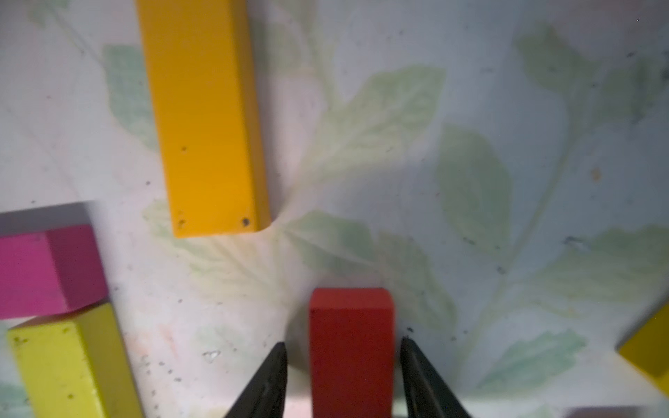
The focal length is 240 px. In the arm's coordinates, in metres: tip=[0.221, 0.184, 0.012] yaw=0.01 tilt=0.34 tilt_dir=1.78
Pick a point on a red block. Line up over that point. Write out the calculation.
Red block: at (351, 347)
Going straight down, the gripper lands at: (346, 348)
Gap right in the image ~ 0.001 m
Gap up in the image ~ 0.009 m
Image right, in the arm's axes = (cos(yaw), sin(yaw)) = (cos(0.01), sin(0.01)) = (1.000, 0.010)
Image up, in the arm's axes = (-sin(yaw), cos(yaw)) = (-0.010, 1.000)
Move = gap right * image right + gap up * image up = 0.001 * (1.000, 0.010) + 0.009 * (-0.010, 1.000) = (0.001, 0.009) m
New position = tip + move = (0.221, 0.184) + (0.001, 0.009) = (0.222, 0.193) m
Distance to move = sqrt(0.001**2 + 0.009**2) = 0.009 m
Lined up before the move (within 0.02 m)? 0.009 < 0.02, so yes
